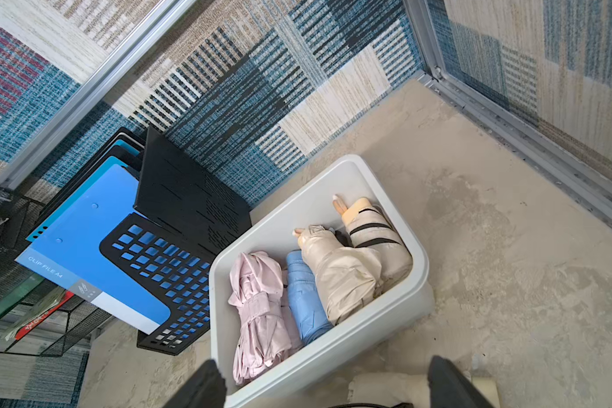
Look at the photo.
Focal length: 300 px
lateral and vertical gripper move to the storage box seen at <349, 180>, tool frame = right by 3 centimetres / down by 8 centimetres
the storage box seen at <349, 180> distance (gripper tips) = 37 centimetres
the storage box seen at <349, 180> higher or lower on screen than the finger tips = higher
